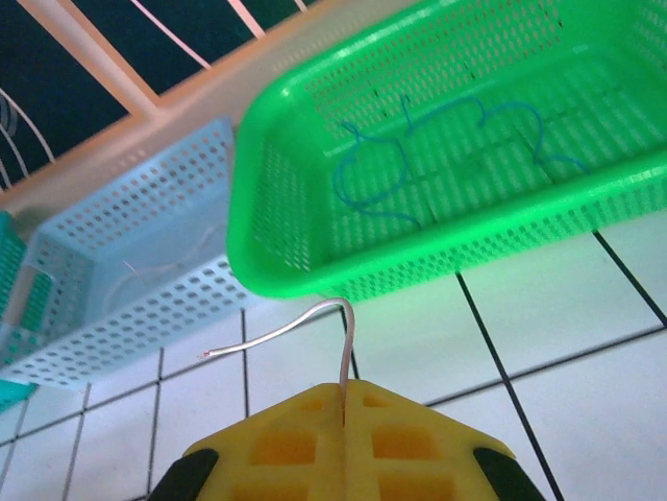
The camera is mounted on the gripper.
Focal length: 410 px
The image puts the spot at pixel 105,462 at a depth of 37 centimeters.
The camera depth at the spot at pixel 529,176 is 34 centimeters.
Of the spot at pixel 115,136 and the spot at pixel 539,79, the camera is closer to the spot at pixel 539,79.
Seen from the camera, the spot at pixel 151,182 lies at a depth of 49 centimeters.
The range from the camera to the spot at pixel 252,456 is 7 centimeters.
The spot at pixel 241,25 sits 45 centimeters from the camera.
